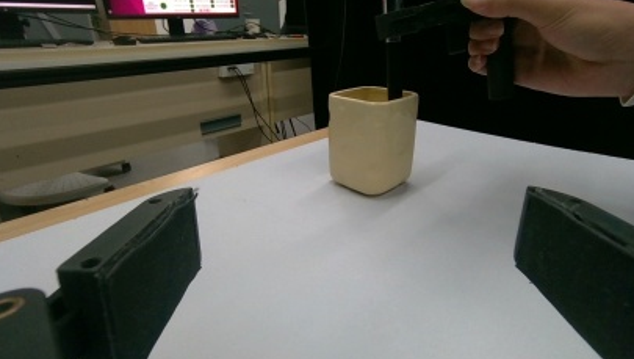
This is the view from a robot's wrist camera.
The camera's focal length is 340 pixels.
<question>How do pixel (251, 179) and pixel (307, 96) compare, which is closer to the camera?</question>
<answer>pixel (251, 179)</answer>
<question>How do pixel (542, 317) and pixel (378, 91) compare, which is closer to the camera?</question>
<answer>pixel (542, 317)</answer>
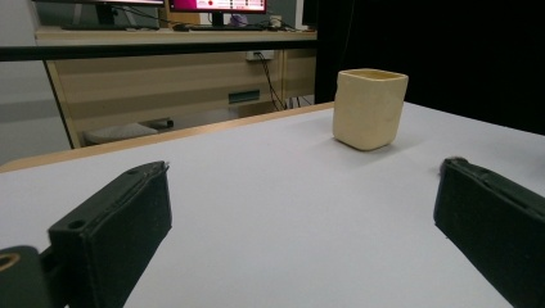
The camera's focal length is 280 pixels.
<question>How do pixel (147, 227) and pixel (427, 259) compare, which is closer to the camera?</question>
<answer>pixel (147, 227)</answer>
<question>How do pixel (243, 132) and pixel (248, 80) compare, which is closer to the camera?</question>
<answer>pixel (243, 132)</answer>
